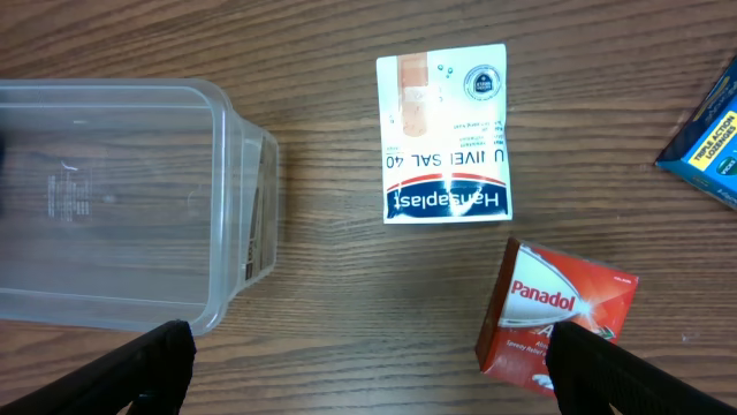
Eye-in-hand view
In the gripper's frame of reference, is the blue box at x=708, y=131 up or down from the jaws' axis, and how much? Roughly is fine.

22 millimetres up.

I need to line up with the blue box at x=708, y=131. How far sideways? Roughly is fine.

194 millimetres right.

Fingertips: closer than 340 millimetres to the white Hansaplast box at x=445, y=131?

Yep.

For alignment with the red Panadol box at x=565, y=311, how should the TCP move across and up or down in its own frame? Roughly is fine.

122 millimetres right, 81 millimetres down.

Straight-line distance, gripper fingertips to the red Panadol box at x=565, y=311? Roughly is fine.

182 millimetres.

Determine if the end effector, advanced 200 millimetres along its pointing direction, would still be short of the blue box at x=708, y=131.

Nope.

